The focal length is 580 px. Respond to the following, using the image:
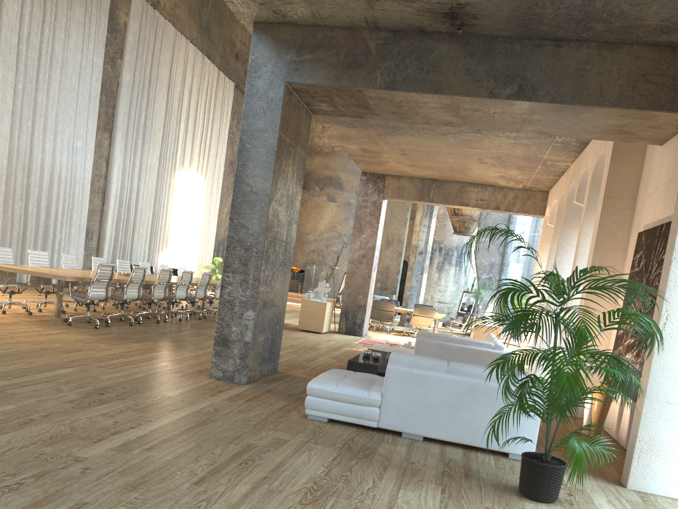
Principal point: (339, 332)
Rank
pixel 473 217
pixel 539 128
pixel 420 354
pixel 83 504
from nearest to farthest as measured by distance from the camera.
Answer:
pixel 83 504 < pixel 539 128 < pixel 420 354 < pixel 473 217

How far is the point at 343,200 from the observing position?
27.5 m

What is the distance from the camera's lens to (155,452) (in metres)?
3.84

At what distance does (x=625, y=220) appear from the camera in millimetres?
7141

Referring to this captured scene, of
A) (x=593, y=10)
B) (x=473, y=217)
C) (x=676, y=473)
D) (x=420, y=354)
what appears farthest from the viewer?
(x=473, y=217)

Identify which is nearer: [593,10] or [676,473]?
[676,473]

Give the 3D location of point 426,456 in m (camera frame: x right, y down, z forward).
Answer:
(0.70, 0.99, 4.65)

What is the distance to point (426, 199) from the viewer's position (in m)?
13.4

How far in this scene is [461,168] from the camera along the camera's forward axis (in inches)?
462

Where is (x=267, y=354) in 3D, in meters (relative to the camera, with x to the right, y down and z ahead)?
(-0.86, 0.26, 7.02)

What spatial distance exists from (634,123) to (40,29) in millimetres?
13591

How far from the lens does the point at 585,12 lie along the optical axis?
498 cm

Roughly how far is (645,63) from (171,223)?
18.1 metres

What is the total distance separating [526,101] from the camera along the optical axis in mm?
5655

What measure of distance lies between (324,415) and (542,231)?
9520mm

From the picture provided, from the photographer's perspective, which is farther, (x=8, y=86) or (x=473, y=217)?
(x=473, y=217)

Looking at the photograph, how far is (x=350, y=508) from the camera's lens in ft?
11.1

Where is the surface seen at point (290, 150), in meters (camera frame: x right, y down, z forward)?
(-0.55, -2.07, 6.62)

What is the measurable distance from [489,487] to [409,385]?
1249mm

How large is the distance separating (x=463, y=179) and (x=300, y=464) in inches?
406

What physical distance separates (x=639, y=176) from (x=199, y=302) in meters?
13.0

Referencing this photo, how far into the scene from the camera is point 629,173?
7.10 metres

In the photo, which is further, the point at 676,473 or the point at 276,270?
the point at 276,270
